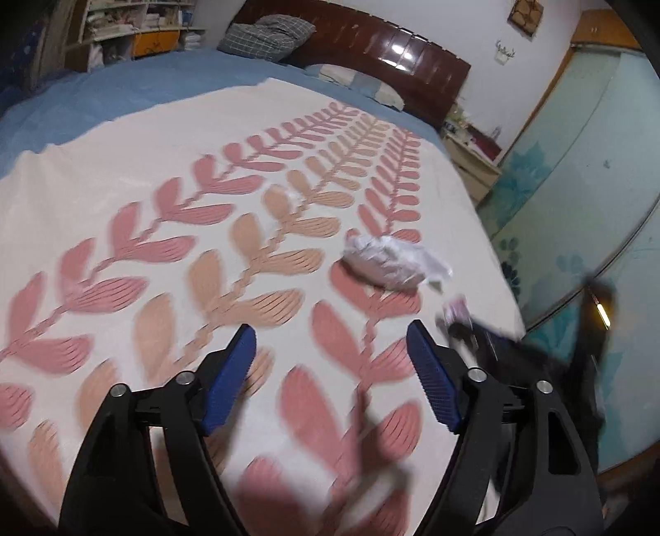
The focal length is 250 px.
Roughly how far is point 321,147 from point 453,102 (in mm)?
1541

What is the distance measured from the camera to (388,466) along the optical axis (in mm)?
121

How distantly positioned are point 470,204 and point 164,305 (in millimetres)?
681

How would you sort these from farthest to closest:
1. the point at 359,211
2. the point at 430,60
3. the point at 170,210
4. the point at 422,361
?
1. the point at 430,60
2. the point at 359,211
3. the point at 170,210
4. the point at 422,361

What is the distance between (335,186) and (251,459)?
35.8 cm

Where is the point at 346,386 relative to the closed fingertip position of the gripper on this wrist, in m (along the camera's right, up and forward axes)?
(0.012, -0.049, 0.031)

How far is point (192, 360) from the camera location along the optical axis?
13.9cm

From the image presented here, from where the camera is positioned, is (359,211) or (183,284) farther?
(359,211)

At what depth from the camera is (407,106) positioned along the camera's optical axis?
1436 millimetres

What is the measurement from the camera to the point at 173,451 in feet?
0.137

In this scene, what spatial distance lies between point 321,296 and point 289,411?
10.7 centimetres

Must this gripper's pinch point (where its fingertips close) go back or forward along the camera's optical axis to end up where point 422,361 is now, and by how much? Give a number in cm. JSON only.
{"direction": "back", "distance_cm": 3.3}

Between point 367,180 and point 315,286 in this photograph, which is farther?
point 367,180

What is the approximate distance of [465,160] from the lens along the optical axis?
140.3cm

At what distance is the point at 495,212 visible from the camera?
4.829 feet

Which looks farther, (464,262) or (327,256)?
(464,262)

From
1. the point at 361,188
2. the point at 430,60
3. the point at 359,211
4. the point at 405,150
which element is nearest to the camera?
the point at 359,211

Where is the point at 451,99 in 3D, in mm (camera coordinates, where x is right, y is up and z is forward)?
(848, 1154, 1346)

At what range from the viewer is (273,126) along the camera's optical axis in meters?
0.467

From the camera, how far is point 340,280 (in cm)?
24.4

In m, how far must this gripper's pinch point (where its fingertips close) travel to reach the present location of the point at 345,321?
0.079

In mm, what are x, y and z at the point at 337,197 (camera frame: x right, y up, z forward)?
(10, 97, 356)

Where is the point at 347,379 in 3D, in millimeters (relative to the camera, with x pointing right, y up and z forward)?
(12, -81, 167)

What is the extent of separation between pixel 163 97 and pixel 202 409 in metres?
0.700

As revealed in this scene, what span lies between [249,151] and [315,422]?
0.380 meters

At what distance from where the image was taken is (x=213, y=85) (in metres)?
0.571

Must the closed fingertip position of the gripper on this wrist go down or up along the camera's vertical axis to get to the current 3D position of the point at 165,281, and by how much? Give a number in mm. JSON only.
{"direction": "up", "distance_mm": 22}
